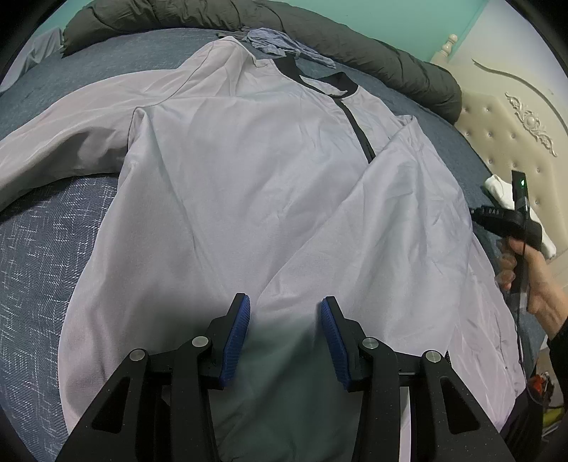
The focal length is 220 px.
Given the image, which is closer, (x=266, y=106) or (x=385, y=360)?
(x=385, y=360)

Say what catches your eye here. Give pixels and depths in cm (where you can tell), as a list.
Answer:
- pale lilac jacket (249, 185): 14.5 cm
- dark rolled duvet (391, 53)
- dark zipper (361, 137): 23.7 cm
- blue patterned bedspread (42, 249)
- crumpled blue garment (284, 44)

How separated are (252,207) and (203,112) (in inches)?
3.69

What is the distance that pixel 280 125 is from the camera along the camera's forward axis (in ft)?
0.598

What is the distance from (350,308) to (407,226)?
0.311 ft

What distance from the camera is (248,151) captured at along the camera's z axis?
155 mm

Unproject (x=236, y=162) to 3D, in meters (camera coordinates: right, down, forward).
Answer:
(-0.035, -0.057, 0.148)

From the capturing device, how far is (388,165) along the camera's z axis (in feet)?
0.688

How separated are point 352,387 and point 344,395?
0.050 metres

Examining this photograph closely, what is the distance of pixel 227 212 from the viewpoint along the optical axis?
5.14 inches

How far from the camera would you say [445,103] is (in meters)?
0.658

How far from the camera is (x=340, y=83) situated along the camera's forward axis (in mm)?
335

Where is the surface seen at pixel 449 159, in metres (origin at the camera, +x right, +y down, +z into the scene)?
(0.461, -0.234, 0.459)

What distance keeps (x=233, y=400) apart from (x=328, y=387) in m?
0.052

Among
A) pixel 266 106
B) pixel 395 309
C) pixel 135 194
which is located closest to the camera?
pixel 135 194

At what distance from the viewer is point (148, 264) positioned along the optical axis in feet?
0.290

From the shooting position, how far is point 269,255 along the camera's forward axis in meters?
0.130

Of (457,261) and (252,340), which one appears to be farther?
(457,261)
